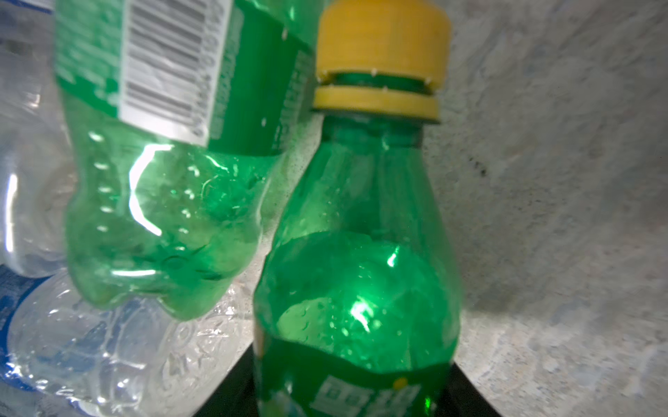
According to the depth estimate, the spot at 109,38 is 0.047 m from the camera.
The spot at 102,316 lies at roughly 0.095 m from the camera.
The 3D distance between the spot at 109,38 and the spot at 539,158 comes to 0.123 m.
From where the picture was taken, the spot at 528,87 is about 0.080 m away.
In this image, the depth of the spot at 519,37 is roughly 0.077 m.
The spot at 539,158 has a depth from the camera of 0.084 m.
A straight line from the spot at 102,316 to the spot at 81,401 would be 0.031 m long.
